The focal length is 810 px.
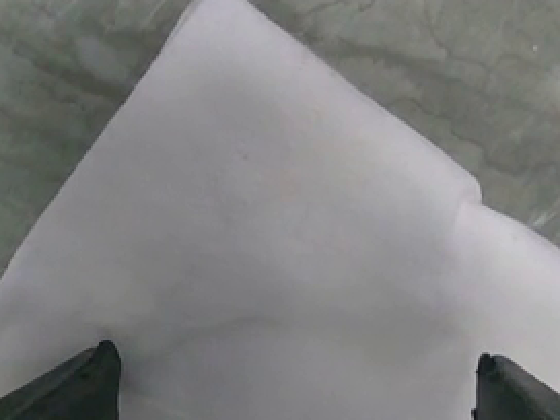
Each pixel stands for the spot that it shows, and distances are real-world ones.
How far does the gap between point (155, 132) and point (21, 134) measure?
0.023 metres

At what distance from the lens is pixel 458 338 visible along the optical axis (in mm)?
168

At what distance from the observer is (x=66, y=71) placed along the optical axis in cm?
14.4

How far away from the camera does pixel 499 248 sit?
0.551 ft

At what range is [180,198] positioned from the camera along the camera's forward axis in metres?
0.150

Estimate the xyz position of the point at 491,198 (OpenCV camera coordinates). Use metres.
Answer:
(0.044, -0.002, 0.168)

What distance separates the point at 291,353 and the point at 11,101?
0.070m

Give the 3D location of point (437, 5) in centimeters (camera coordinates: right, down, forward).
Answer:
(3.0, -3.9, 15.7)

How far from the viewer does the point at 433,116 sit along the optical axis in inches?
6.34

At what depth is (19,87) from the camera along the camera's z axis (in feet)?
0.467

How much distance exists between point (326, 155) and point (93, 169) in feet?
0.140

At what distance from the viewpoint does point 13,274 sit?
0.485 feet

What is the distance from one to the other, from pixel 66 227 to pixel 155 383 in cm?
3.5

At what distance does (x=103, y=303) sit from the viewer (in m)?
0.151

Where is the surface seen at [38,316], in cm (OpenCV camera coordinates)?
(-4.4, 2.0, 14.9)

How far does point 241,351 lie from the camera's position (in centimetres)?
15.9

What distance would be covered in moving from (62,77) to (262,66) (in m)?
0.035
